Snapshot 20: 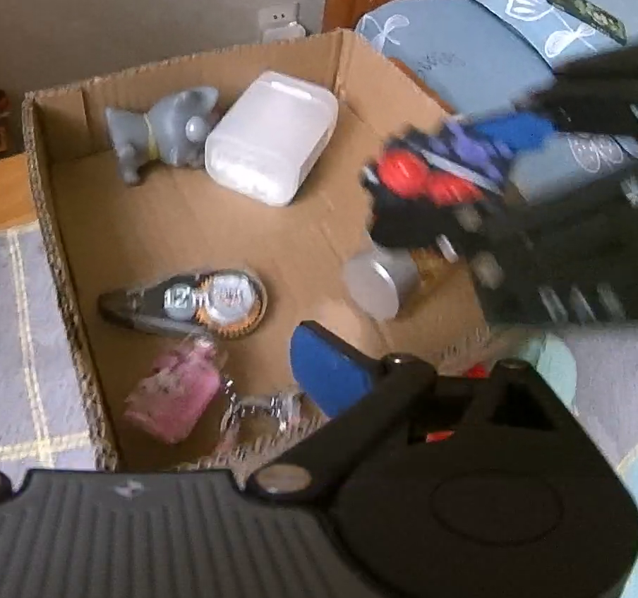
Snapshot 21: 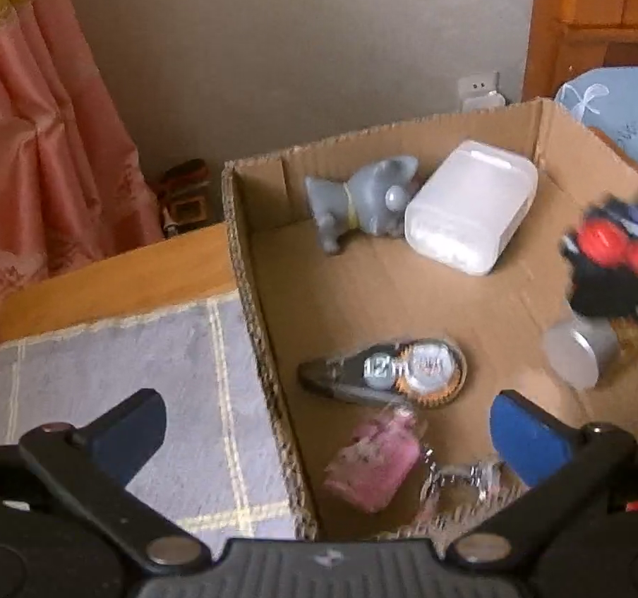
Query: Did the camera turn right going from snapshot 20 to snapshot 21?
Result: No
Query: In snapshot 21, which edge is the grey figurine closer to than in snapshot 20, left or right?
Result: Right
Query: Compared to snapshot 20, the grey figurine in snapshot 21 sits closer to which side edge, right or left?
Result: Right
